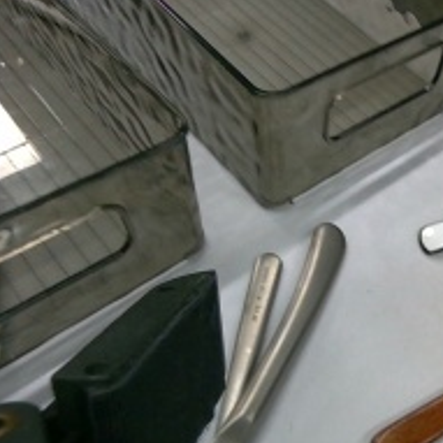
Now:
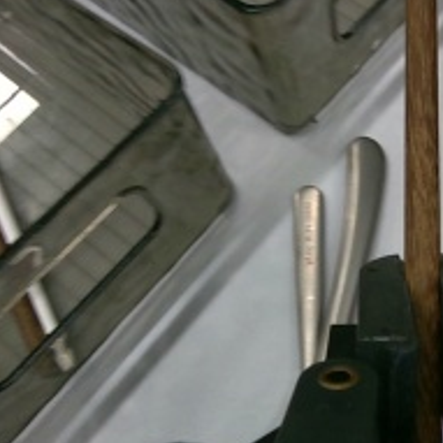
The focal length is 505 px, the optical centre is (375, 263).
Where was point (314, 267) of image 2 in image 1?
[258, 324]
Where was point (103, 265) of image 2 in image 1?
[57, 275]
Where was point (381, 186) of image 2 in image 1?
[336, 268]
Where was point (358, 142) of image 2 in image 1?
[324, 227]
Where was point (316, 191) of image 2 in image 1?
[277, 259]
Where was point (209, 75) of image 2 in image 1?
[211, 144]
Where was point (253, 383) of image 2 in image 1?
hidden
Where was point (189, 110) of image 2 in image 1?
[185, 155]
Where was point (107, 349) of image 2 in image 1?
[35, 357]
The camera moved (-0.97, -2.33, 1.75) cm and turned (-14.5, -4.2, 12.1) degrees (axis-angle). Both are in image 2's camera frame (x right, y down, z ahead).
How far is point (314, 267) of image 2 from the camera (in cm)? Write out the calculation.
Match in image 1: (258, 324)
Lens distortion: small
Corrected for the turn = (258, 324) rotated by (14.5, 4.2, -12.1) degrees = (298, 215)
Shift in y = 215 - 267 = -52 px
Pixels from centre = 215 - 263 = -48 px
Depth = (focal length · move down - pixels from centre · move ahead) / shift = (505 · (-2.33) - (-48) · 1.75) / (-52) = (-1176.65 - (-84)) / (-52) = -1092.65 / (-52) = 21.0 cm
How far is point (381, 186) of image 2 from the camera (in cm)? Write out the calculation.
Match in image 1: (336, 268)
Lens distortion: small
Corrected for the turn = (336, 268) rotated by (14.5, 4.2, -12.1) degrees = (361, 143)
Shift in y = 143 - 186 = -43 px
Pixels from centre = 143 - 263 = -120 px
Depth = (focal length · move down - pixels from centre · move ahead) / shift = (505 · (-2.33) - (-120) · 1.75) / (-43) = (-1176.65 - (-210)) / (-43) = -966.65 / (-43) = 22.5 cm
